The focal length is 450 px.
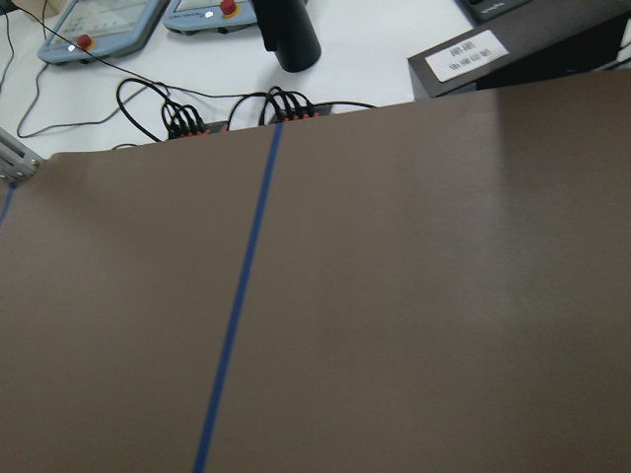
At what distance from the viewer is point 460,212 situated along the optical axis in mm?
395

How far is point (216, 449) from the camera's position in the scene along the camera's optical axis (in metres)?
0.37

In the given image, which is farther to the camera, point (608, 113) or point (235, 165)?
point (235, 165)

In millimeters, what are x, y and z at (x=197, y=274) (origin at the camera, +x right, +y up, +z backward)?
(-118, -40, -456)

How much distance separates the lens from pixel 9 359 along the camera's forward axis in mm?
485

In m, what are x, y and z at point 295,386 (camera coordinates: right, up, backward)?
(-0.017, -0.124, -0.371)

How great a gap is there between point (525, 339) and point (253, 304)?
0.750 feet

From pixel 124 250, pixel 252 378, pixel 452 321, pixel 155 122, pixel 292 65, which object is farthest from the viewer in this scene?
pixel 155 122

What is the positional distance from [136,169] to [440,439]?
0.45 metres

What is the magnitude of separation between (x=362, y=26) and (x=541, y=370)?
1.888 feet

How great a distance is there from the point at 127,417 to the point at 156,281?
0.13m

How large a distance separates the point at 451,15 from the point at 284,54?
0.25m

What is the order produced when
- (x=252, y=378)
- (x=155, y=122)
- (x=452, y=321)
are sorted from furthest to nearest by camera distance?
(x=155, y=122) → (x=252, y=378) → (x=452, y=321)

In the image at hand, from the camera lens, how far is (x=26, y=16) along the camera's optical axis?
1.13 meters

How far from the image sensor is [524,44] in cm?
51.0

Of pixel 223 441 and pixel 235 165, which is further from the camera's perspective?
pixel 235 165

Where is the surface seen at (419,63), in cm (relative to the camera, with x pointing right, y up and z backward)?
(12.4, 20.6, -54.5)

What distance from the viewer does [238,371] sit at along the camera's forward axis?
394mm

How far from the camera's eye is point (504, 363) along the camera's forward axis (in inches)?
12.98

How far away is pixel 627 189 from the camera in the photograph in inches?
14.10

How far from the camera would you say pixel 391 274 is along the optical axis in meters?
0.39

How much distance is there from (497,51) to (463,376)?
374mm
